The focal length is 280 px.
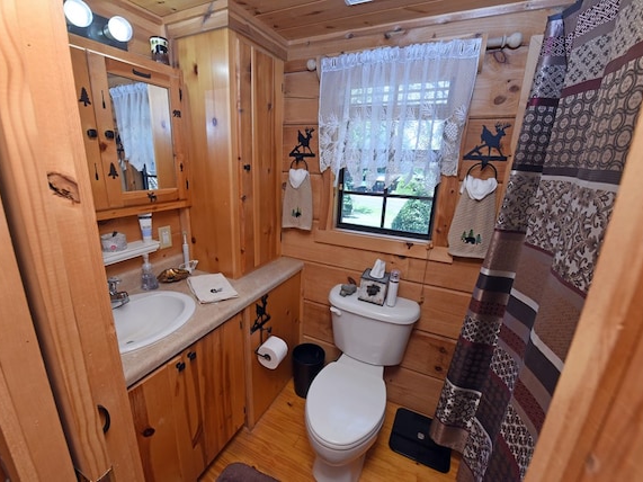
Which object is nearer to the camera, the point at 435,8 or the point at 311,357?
the point at 435,8

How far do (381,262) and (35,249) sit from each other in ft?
4.52

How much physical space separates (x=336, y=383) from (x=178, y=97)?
1.63 m

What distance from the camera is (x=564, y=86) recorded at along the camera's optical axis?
862mm

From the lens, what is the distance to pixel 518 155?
3.35 ft

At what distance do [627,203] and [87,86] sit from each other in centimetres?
151

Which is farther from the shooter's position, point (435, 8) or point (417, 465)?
point (417, 465)

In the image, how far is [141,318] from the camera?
1252mm

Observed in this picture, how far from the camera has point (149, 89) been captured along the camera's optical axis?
49.1 inches

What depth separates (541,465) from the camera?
12.8 inches

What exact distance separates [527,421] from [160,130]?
172 centimetres

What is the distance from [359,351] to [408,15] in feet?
5.46

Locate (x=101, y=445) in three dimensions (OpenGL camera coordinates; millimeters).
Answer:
(-385, -357, -471)

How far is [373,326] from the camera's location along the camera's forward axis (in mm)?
1468

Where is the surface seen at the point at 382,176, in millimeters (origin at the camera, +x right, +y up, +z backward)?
(310, 336, -1474)

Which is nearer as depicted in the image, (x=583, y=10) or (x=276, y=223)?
(x=583, y=10)

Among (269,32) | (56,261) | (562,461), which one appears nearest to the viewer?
(562,461)

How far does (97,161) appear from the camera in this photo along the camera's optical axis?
3.62ft

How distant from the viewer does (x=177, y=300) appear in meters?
1.29

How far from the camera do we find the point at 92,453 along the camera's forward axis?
0.46m

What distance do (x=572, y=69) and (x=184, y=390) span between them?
1646mm

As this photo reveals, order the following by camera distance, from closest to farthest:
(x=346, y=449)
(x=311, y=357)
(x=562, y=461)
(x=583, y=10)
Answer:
1. (x=562, y=461)
2. (x=583, y=10)
3. (x=346, y=449)
4. (x=311, y=357)

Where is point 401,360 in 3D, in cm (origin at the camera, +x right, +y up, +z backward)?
(45, -69, -163)
